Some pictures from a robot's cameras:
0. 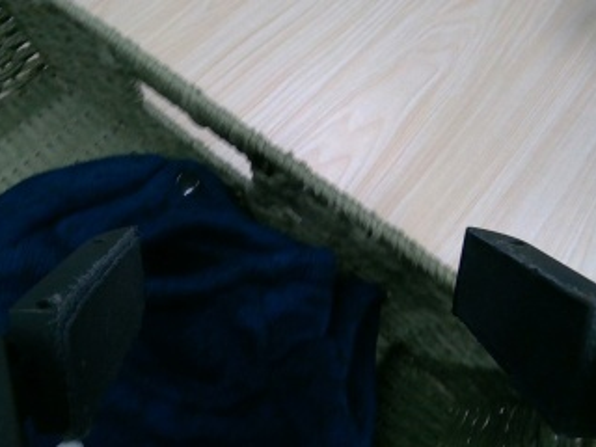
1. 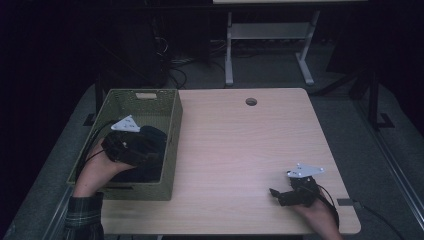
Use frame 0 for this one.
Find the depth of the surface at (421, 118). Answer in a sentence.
Its depth is about 31.3 centimetres.
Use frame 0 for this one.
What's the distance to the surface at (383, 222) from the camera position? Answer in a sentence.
The depth is 14.6 centimetres.
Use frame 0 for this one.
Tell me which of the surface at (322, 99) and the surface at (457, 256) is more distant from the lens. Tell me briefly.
The surface at (322, 99), I'd say.
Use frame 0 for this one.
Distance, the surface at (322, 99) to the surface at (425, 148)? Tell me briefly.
Close to 8.5 centimetres.
